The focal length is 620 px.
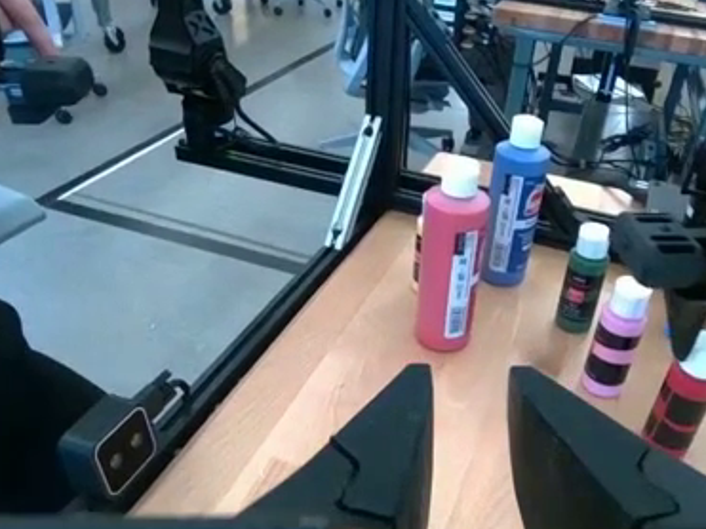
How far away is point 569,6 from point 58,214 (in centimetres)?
190.4

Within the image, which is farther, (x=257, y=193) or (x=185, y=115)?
(x=257, y=193)

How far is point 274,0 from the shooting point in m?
5.282

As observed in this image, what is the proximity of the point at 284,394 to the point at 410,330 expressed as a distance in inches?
5.13

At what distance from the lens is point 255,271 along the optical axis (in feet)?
6.885

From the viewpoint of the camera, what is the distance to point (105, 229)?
230.8 cm

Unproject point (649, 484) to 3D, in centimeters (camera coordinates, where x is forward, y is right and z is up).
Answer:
(6.1, 3.1, -2.3)

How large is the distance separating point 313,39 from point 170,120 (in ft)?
5.282

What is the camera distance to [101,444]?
1.223 ft

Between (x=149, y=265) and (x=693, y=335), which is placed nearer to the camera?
(x=693, y=335)

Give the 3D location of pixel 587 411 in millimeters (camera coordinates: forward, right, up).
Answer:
(81, 32, -20)

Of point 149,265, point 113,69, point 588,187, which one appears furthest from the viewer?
point 113,69

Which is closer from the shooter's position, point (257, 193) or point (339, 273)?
point (339, 273)

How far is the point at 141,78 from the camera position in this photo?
368.4cm

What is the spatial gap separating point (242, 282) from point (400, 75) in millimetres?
1476

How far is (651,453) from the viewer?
0.069m

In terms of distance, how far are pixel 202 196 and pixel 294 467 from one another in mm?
2218

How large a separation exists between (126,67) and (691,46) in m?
3.201

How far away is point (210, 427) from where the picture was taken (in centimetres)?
45.4

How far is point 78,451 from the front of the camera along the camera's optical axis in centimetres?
37.0

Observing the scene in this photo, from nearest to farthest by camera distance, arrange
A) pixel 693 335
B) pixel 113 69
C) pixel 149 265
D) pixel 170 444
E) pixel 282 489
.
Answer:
pixel 282 489 → pixel 693 335 → pixel 170 444 → pixel 149 265 → pixel 113 69

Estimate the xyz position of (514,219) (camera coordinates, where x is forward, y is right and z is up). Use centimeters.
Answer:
(56.1, 15.0, 4.1)

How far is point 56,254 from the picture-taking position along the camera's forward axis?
2171 millimetres
